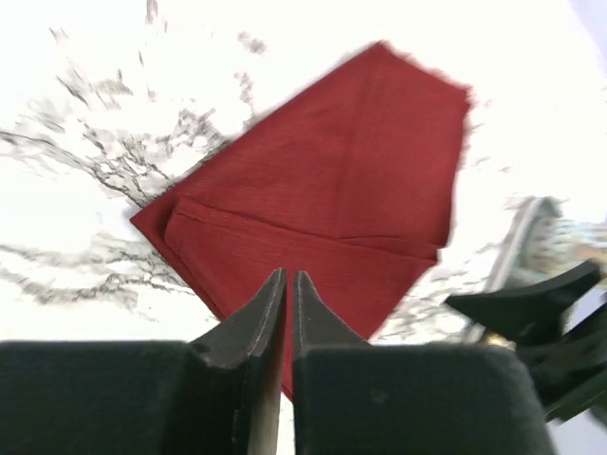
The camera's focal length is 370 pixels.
How far must I translate sideways so my jaws align with the napkin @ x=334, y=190?
Answer: Right 1.2 in.
How far to go forward till I'm level with the napkin?
Answer: About 5.8 in.
